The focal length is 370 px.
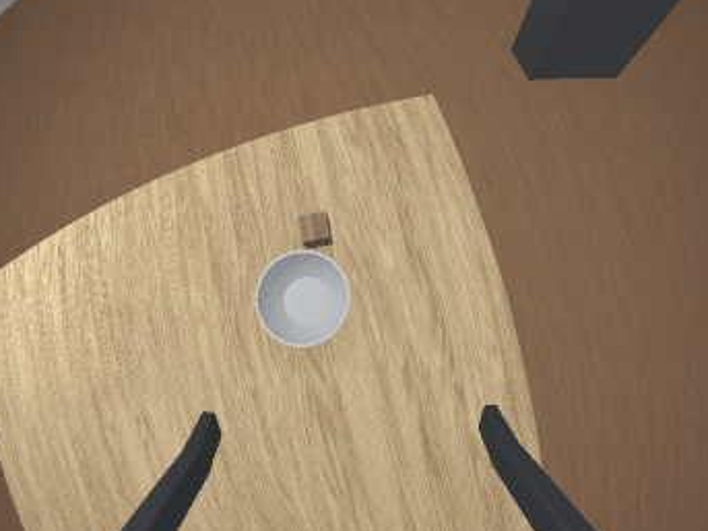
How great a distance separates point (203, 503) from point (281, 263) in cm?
31.9

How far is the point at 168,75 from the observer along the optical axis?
1.51m

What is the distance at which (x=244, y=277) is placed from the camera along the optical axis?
41.5 centimetres

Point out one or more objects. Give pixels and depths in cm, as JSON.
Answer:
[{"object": "bowl", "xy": [302, 298], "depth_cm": 40.1}, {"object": "block", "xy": [314, 230], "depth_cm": 38.8}]

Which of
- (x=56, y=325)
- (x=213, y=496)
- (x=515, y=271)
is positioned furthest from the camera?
(x=515, y=271)

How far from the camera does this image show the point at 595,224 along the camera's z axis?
121.7 centimetres

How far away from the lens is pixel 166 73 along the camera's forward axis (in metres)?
1.51

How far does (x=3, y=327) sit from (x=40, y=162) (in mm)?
1740

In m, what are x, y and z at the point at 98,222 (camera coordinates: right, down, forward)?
(-0.377, -0.076, 0.451)

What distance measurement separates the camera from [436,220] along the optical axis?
1.350ft

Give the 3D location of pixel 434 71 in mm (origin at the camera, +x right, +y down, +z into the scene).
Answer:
(334, -829, 1388)

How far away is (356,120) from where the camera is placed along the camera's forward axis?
0.44 m

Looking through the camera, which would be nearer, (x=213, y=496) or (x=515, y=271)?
(x=213, y=496)

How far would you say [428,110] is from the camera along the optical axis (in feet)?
1.45

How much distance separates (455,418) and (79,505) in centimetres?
58.3

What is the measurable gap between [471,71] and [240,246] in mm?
1409

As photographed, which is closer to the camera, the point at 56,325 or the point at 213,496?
the point at 213,496

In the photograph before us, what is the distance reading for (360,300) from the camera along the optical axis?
0.40 metres
